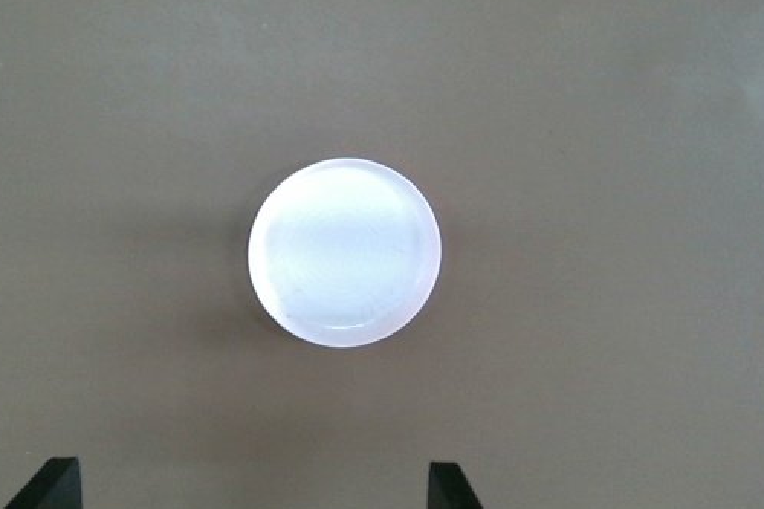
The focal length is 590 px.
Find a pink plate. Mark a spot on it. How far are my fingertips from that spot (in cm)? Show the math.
Where the fingertips would meet: at (259, 476), depth ≈ 16.4 cm
Pink plate: at (344, 254), depth ≈ 58.2 cm
Forward = object depth − fingertip depth = 58.2 − 16.4 = 41.8 cm
Right of the fingertips ≈ 5.6 cm
Down from the fingertips ≈ -6.6 cm
Total distance = √(forward² + right² + down²) = √(41.8² + 5.6² + (-6.6)²) = 42.7 cm
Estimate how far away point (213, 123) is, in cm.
55.3
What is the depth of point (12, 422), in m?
0.609
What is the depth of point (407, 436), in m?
0.634
